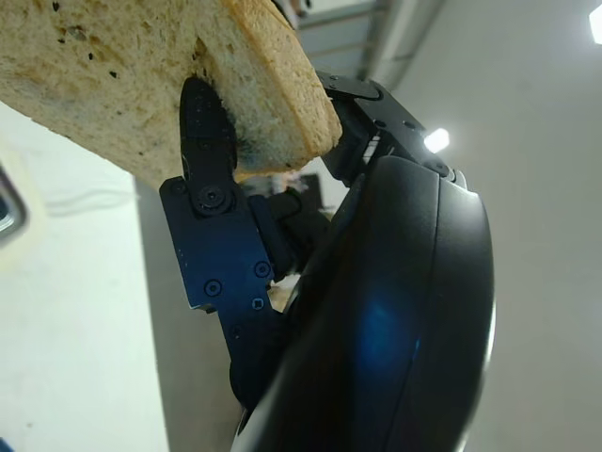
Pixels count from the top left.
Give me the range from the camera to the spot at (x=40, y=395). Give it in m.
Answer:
Looks like 0.343 meters.
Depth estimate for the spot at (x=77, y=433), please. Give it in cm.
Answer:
About 38.2 centimeters from the camera.
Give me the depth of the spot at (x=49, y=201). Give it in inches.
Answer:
Somewhere near 16.1 inches.
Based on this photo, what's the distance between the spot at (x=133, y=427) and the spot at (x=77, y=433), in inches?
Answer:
Just about 4.8 inches.
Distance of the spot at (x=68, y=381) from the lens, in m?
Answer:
It's roughly 0.383 meters from the lens.
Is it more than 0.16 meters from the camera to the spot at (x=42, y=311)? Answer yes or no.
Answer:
yes
